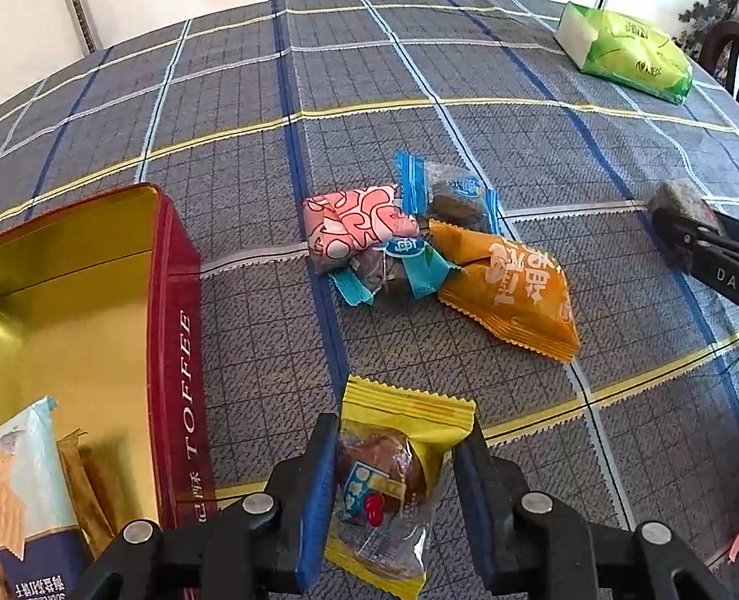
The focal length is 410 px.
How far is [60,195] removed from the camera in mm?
226

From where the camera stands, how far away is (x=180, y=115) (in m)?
0.26

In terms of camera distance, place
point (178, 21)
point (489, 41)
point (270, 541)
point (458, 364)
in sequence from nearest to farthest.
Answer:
point (270, 541) → point (458, 364) → point (489, 41) → point (178, 21)

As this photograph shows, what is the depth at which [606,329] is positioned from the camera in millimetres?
180

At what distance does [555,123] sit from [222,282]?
9.86 inches

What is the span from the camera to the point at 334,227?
0.18m

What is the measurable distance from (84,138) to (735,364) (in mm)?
494

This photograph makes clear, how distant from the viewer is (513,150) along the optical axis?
0.790ft

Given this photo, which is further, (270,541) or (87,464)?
(87,464)

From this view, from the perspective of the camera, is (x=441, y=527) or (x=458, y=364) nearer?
(x=441, y=527)

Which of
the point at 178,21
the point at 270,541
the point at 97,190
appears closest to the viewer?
the point at 270,541

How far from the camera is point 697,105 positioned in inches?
12.71

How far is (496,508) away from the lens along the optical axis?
7.2 cm

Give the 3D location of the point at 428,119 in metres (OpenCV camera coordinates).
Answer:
(0.038, -0.122, 0.253)

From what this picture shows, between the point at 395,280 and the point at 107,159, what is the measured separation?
0.24 meters

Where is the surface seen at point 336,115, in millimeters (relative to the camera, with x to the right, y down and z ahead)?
(-23, -124, 254)

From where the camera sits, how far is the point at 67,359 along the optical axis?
169mm

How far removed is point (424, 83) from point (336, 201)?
0.539 ft

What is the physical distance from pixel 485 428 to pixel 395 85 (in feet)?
0.81

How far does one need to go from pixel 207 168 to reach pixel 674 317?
291 millimetres

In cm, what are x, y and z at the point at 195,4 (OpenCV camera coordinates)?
(-27.8, -46.0, 46.8)

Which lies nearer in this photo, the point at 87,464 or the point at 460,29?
the point at 87,464

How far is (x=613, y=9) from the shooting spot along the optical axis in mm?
614
